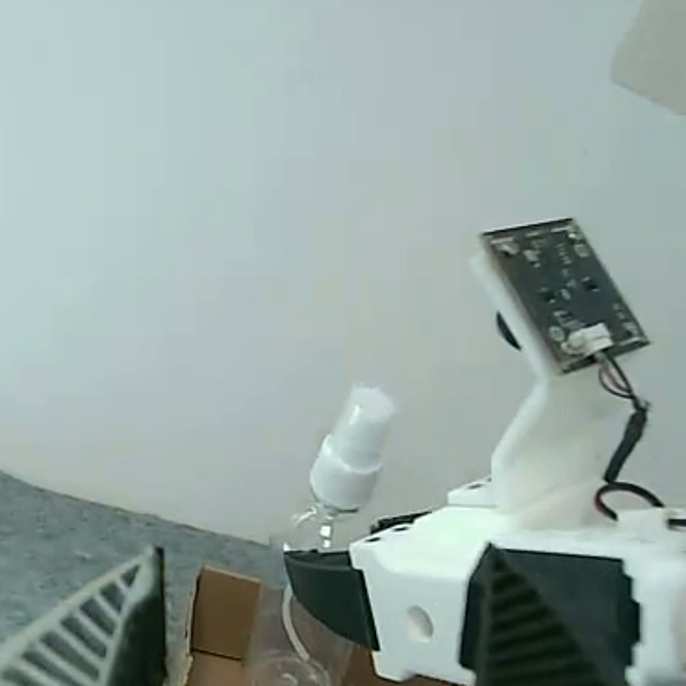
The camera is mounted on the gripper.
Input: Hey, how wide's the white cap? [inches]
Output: 0.8
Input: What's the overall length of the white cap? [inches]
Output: 1.8
